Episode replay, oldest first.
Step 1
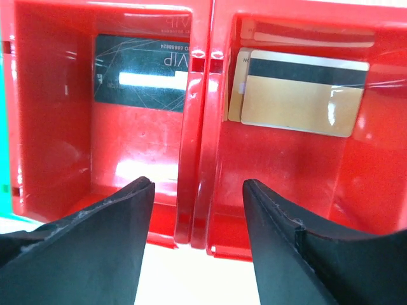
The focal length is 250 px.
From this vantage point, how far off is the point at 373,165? about 16.3 centimeters
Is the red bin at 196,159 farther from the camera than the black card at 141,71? no
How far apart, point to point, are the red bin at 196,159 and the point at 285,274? about 7.6 centimeters
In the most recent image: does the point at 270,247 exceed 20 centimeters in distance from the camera no
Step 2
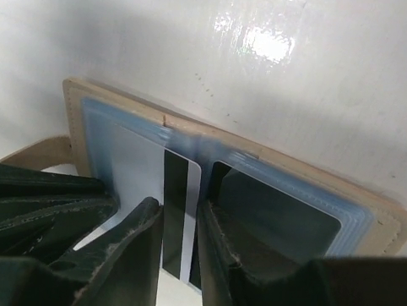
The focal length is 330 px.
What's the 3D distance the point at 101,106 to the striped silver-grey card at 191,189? about 6.1 centimeters
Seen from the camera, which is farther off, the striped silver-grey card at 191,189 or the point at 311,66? the striped silver-grey card at 191,189
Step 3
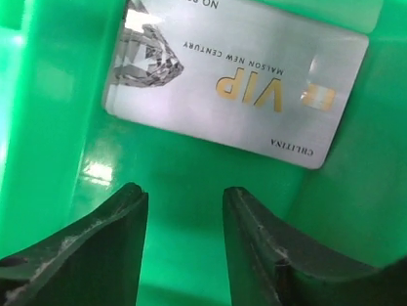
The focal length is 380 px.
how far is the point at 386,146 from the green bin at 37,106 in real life about 10.5 centimeters
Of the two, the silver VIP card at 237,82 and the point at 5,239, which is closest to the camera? the point at 5,239
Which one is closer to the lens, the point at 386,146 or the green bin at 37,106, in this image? the green bin at 37,106
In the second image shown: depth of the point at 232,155 about 13.7 centimeters
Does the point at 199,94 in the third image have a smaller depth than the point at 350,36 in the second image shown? no
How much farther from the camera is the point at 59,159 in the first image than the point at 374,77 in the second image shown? 8.5 centimeters
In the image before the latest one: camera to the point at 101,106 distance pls about 16.3 centimeters
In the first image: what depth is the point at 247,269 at about 23.8 centimeters
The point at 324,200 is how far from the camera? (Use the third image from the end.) about 21.0 centimeters
